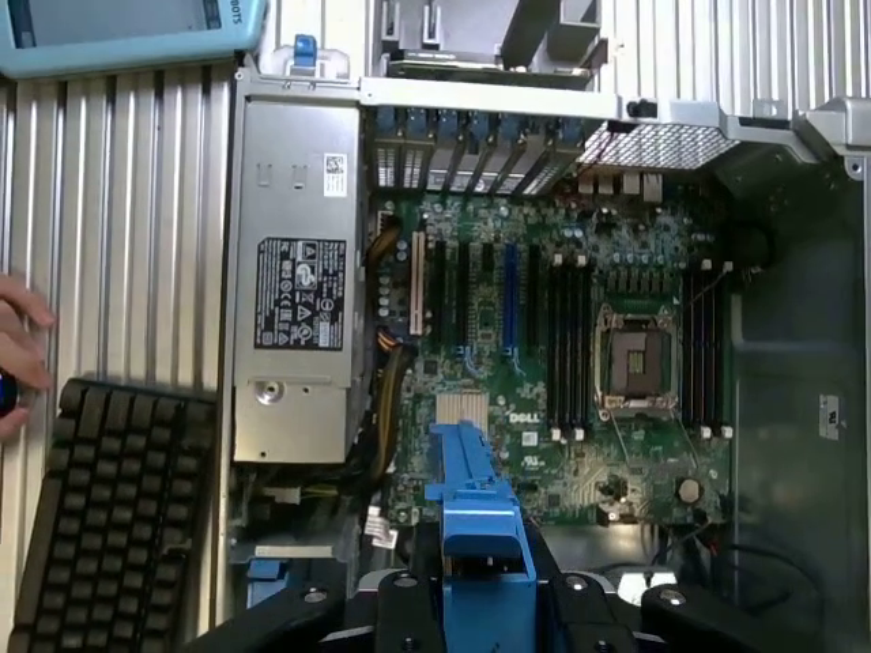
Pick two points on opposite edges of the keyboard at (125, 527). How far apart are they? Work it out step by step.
True size ~ 12.1 cm
Edge pixels: (38, 511), (190, 539)
Size in the image = sqrt((190 - 38)**2 + (539 - 511)**2) = 155 px
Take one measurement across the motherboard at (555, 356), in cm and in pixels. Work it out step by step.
True size ~ 28.7 cm
Edge pixels: (552, 197), (559, 524)
Size in the image = sqrt((559 - 552)**2 + (524 - 197)**2) = 327 px
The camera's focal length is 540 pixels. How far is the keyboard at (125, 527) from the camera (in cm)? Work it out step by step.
Depth = focal length * true size / size in the image = 540 * 12.1 / 155 = 42.2 cm
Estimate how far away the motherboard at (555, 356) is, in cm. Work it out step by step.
Depth = focal length * true size / size in the image = 540 * 28.7 / 327 = 47.4 cm
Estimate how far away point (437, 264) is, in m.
0.461
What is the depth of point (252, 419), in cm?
30.4
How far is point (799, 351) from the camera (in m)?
0.407
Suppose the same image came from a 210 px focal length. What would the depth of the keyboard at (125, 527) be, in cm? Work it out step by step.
Depth = focal length * true size / size in the image = 210 * 12.1 / 155 = 16.4 cm
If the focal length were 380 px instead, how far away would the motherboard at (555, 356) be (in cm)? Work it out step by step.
Depth = focal length * true size / size in the image = 380 * 28.7 / 327 = 33.4 cm
